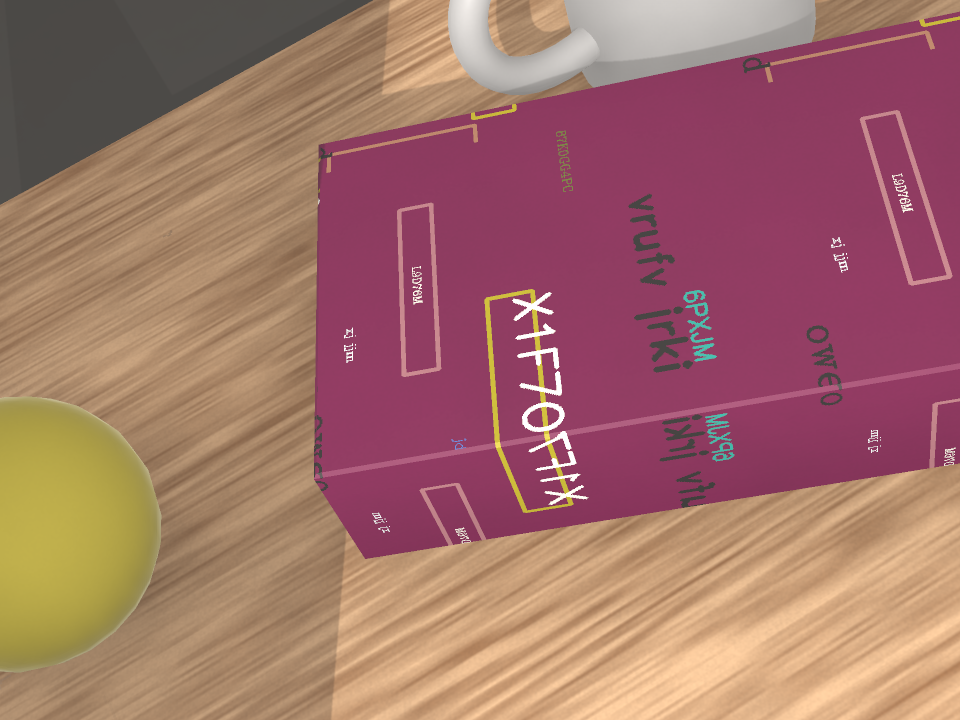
I'm wondering how far the point at [351, 451] is from the point at [625, 139]. (in centimeters) Number only.
9.8
Out of the point at [329, 603] and the point at [95, 323], which one is the farther away?
point at [95, 323]
Is the distance from the camera to the point at [351, 451] smaller than the distance from the camera to the point at [165, 503]? Reply YES or NO.
YES
Camera-to-point at [384, 291] range? (in centimeters) Number only.
32.2
